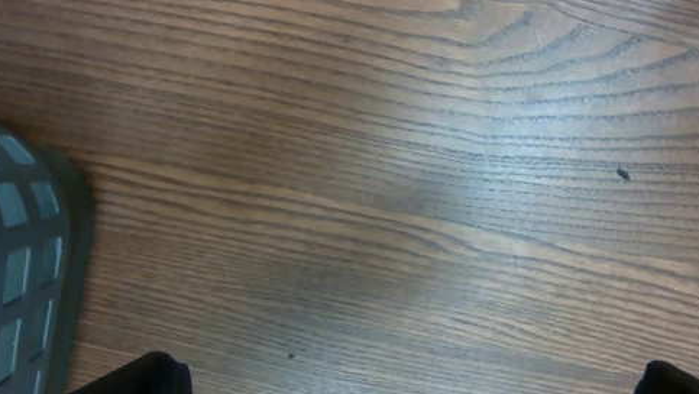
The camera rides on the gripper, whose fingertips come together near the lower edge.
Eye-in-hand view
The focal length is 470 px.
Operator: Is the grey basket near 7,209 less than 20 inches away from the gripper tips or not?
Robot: Yes.
